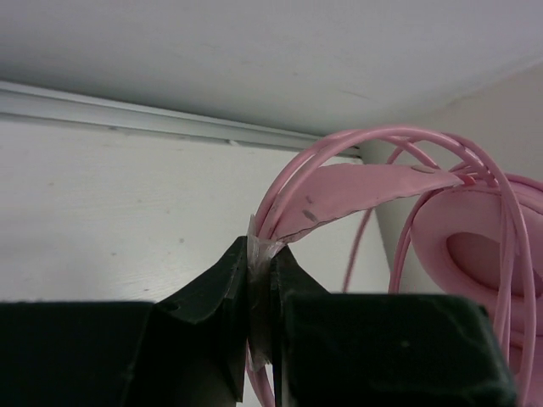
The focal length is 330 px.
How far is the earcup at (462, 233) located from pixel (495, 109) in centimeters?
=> Roughly 77.4 centimeters
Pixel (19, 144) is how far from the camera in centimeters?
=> Roughly 37.1 centimeters
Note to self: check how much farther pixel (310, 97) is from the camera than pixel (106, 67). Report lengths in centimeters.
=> Roughly 22.3 centimeters
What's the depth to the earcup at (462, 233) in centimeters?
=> Roughly 18.3 centimeters
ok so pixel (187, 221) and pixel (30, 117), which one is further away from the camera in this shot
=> Pixel (187, 221)
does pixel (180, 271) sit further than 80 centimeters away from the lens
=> No
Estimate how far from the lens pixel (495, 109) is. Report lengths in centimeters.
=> Roughly 78.1 centimeters
